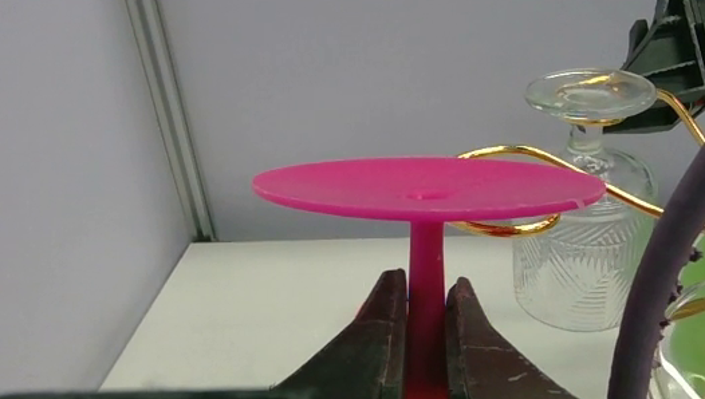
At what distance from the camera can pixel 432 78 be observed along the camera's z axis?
747 mm

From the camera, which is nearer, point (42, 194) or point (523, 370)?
point (523, 370)

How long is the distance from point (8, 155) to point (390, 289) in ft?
1.620

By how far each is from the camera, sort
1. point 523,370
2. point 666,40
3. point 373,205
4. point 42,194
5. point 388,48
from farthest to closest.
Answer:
1. point 388,48
2. point 42,194
3. point 666,40
4. point 373,205
5. point 523,370

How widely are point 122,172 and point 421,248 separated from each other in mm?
642

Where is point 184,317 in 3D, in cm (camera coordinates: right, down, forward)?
(-18.8, 13.6, 68.3)

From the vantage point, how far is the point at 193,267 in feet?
2.543

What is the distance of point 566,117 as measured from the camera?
0.243 metres

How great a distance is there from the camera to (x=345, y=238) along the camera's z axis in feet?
2.631

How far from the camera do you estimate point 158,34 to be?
29.03 inches

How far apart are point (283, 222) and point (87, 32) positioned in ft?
1.167

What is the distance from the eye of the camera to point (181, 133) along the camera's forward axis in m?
0.798

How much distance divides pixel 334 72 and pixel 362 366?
696 millimetres

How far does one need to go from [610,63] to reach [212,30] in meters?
0.503

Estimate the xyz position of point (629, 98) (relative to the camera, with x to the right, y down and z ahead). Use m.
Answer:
(0.124, -0.046, 0.247)

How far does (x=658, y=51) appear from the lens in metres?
0.424

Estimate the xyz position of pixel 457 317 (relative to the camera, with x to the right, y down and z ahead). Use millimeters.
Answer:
(20, 22, 107)

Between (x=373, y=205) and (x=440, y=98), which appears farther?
(x=440, y=98)

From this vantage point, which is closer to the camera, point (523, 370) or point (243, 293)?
point (523, 370)

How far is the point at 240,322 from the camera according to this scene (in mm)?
665

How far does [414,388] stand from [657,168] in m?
0.796

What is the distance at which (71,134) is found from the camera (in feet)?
1.996

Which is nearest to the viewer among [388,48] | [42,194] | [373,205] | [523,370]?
[523,370]
